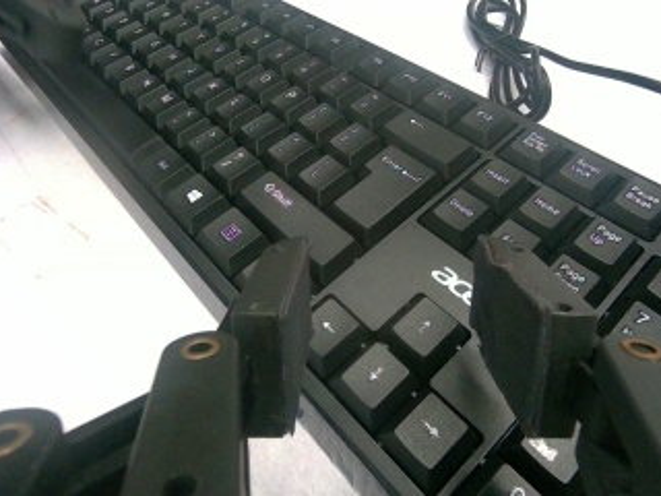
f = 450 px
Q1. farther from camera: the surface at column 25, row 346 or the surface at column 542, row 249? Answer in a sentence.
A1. Of the two, the surface at column 25, row 346 and the surface at column 542, row 249, the farther is the surface at column 25, row 346.

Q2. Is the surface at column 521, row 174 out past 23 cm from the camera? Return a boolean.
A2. False

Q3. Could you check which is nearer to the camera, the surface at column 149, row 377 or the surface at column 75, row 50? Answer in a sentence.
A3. From the camera's viewpoint, the closer of the surface at column 149, row 377 and the surface at column 75, row 50 is the surface at column 149, row 377.

